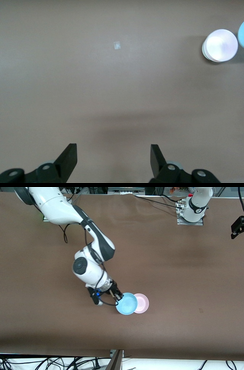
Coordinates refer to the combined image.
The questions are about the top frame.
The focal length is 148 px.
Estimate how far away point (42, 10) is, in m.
0.609
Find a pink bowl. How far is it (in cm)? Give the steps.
Location: (221, 44)
Endpoints: (207, 37), (234, 55)
Size in the image = sqrt((234 - 207)**2 + (55 - 37)**2) = 32 px
Real size ~ 12.1 cm
Depth = focal length * real size / size in the image = 148 * 12.1 / 32 = 56.0 cm
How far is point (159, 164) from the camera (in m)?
0.115
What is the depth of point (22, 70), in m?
0.642
